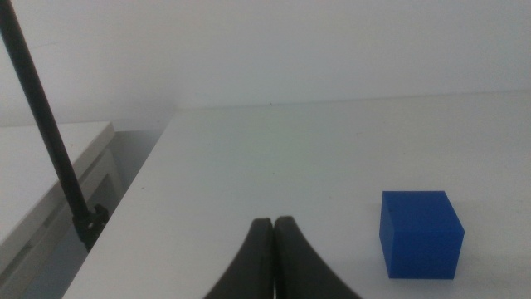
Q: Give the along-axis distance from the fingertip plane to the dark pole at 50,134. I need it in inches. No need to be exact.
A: 11 inches
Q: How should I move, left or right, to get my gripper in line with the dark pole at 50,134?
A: left
